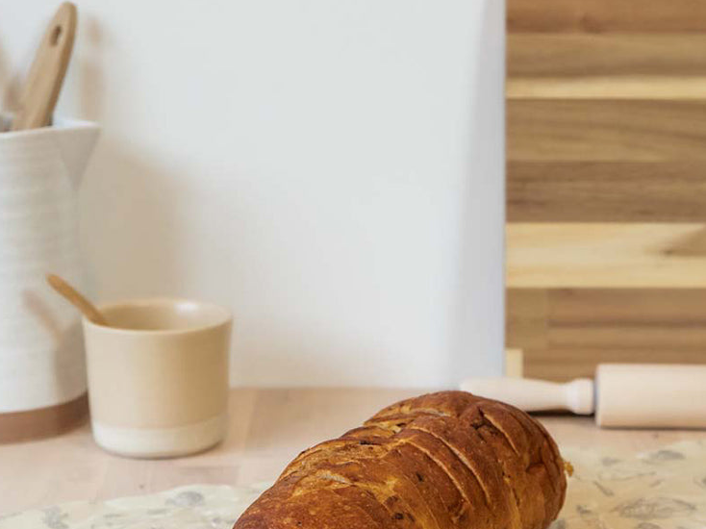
how wide would u say the beige ceramic cup located at <158, 377> is
I'd put it at 0.09 m.
Distance of the wooden spoon located at <47, 71> from the lens?
I'd say 1.34 m.
